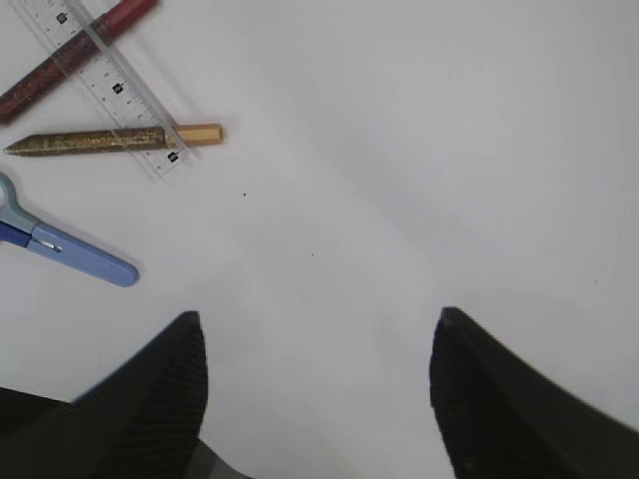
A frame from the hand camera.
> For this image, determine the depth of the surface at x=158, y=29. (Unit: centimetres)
30.2cm.
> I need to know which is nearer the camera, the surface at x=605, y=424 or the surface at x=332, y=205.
The surface at x=605, y=424.
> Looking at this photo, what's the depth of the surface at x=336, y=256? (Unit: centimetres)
32.1cm.
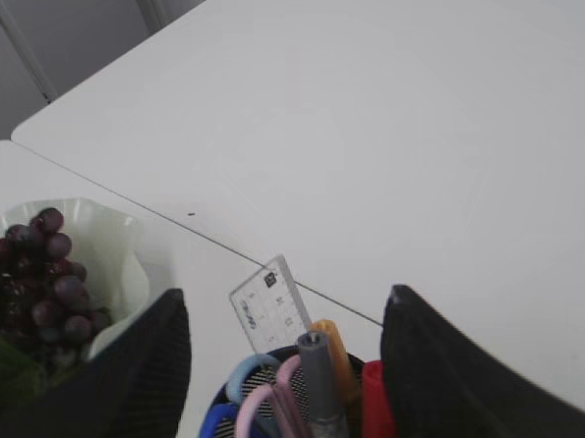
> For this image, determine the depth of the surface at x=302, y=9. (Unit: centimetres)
71.0cm.
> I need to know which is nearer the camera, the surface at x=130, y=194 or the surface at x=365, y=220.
The surface at x=365, y=220.
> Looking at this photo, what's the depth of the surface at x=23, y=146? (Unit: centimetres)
59.6cm.
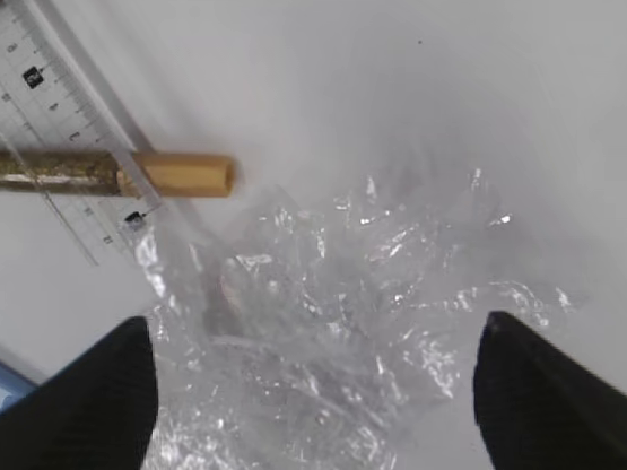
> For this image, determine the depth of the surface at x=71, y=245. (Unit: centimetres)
19.2cm.
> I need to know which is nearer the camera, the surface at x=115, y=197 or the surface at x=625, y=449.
The surface at x=625, y=449.
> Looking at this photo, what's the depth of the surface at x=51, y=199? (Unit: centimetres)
18.6cm.
